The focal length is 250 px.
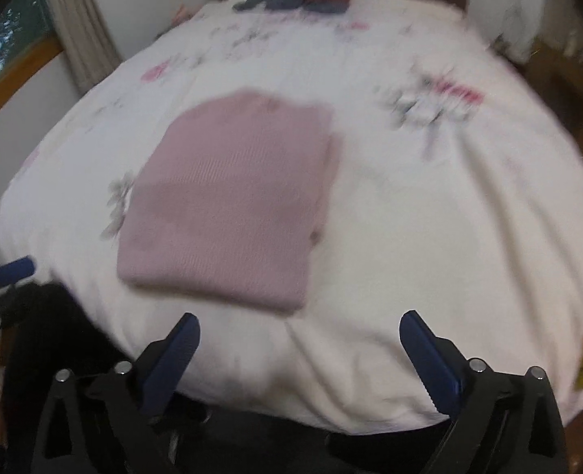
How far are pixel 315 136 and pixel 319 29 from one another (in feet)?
2.40

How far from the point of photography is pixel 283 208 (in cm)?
23.4

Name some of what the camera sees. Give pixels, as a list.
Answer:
- curtained window (22, 46)

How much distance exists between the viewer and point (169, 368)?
7.9 centimetres

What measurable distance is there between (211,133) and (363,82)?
346mm

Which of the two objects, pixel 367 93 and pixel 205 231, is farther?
pixel 367 93

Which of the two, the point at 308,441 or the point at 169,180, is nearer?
the point at 169,180

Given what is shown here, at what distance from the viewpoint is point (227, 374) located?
0.22 m

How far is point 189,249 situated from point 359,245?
0.17 metres

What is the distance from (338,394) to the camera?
192 mm

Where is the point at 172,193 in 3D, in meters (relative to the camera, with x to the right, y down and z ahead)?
(-0.130, -0.048, 0.247)

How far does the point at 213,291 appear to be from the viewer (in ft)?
0.72

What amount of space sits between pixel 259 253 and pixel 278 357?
9.9cm

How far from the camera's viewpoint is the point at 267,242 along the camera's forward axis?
225 mm

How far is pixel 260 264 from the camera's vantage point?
0.22 metres

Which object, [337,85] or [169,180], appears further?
[337,85]

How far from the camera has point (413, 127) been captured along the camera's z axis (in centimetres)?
33.4

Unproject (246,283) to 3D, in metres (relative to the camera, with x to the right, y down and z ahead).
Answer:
(-0.040, 0.041, 0.216)
